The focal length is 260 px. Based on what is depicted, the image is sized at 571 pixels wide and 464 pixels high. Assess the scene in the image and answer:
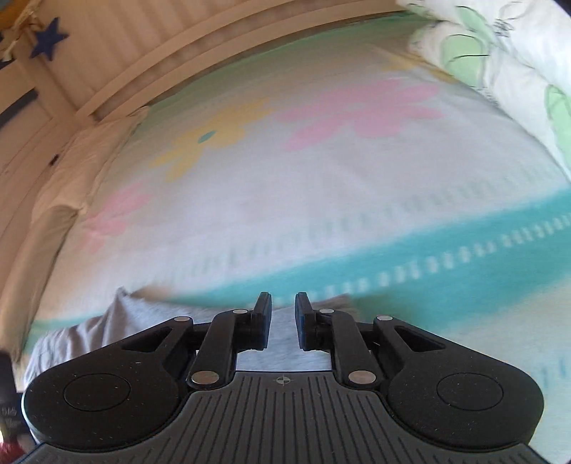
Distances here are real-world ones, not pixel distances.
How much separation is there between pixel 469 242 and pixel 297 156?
30.5cm

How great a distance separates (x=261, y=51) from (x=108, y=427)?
4.336 feet

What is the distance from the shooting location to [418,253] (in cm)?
26.4

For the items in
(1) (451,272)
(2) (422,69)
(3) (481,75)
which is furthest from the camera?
(2) (422,69)

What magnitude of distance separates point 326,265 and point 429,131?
284 mm

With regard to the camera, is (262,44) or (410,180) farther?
(262,44)

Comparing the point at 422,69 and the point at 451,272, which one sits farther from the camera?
the point at 422,69

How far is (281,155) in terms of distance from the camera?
0.461 m

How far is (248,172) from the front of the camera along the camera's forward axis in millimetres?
470

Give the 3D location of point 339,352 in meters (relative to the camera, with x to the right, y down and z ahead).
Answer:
(0.016, 0.031, 0.070)

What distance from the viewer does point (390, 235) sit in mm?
291

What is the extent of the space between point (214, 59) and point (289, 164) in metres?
0.963

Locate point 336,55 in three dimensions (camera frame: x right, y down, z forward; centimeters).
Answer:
(17.4, -60.1, 70.5)

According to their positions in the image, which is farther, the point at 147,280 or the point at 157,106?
the point at 157,106

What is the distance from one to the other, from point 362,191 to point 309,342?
28.6 cm

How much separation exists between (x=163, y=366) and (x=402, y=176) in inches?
14.00

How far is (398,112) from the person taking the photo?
42.2 centimetres

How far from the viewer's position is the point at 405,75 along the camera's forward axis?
19.67 inches

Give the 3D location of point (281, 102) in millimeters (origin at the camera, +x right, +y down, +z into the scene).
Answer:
(-3, -343, 600)

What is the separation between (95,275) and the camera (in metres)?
0.485

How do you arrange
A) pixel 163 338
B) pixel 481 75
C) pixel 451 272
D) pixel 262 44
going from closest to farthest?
pixel 163 338, pixel 451 272, pixel 481 75, pixel 262 44

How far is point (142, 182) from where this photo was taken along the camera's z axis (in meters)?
0.639

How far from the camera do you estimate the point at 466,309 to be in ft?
0.685
